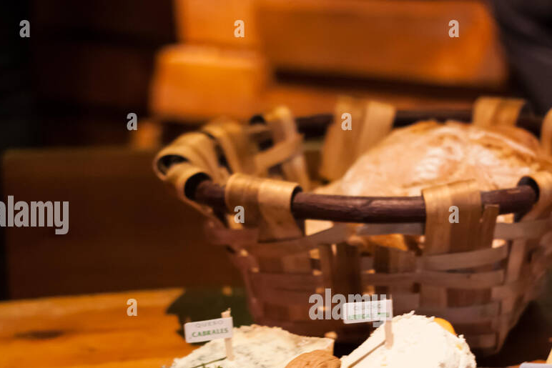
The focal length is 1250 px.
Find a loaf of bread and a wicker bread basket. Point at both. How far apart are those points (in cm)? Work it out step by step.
Loaf of bread: at (439, 160), depth ≈ 68.3 cm
Wicker bread basket: at (344, 254), depth ≈ 63.7 cm
Difference in the image plane ≈ 7.5 cm
Depth difference = 68.3 − 63.7 = 4.6 cm
Distance = √(difference in the image plane² + depth difference²) = √(7.5² + 4.6²) = 8.8 cm
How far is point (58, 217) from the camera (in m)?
0.883
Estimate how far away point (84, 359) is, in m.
0.727
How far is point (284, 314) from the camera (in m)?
0.673
